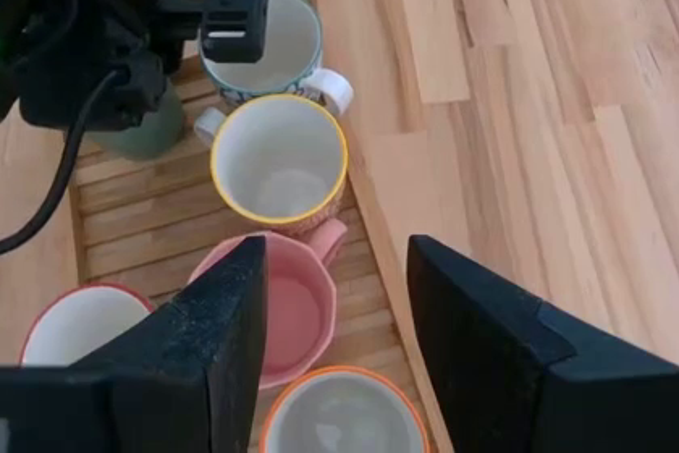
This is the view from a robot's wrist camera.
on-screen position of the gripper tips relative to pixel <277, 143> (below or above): Below.
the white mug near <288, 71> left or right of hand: Left.
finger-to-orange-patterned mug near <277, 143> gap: 10.8 inches.
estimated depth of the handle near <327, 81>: 13.9 inches.
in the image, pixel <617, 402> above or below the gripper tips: Below.
